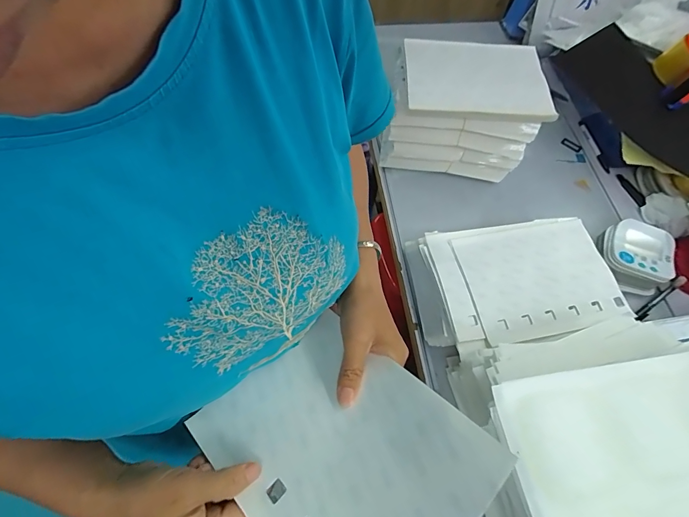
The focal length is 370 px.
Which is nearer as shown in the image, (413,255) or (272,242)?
(272,242)

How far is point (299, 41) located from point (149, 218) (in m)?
0.137

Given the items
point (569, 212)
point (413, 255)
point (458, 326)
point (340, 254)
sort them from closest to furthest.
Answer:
point (340, 254)
point (458, 326)
point (413, 255)
point (569, 212)

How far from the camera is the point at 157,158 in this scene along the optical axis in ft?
0.649

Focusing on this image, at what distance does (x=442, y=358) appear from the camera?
1.764 ft

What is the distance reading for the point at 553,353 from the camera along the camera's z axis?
16.45 inches

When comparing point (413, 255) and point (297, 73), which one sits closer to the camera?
point (297, 73)

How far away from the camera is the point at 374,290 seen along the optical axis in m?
0.361

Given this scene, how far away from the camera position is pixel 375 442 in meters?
0.301

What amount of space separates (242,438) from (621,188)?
0.743 metres

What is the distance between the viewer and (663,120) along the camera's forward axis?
64.2 centimetres

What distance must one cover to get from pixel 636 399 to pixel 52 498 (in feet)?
1.641

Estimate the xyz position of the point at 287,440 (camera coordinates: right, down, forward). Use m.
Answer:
(-0.049, 0.156, 0.315)

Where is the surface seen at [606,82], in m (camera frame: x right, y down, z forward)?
(0.524, -0.352, 0.737)

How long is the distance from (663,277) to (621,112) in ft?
1.099

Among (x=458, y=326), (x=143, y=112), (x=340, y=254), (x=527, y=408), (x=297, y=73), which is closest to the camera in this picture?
(x=143, y=112)

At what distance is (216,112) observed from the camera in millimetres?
205

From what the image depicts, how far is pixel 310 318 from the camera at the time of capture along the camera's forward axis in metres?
0.316

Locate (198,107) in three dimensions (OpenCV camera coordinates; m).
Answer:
(-0.078, -0.081, 0.198)

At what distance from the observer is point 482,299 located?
1.716ft

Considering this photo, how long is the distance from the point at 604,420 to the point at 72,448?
18.44 inches

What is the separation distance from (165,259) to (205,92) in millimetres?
97
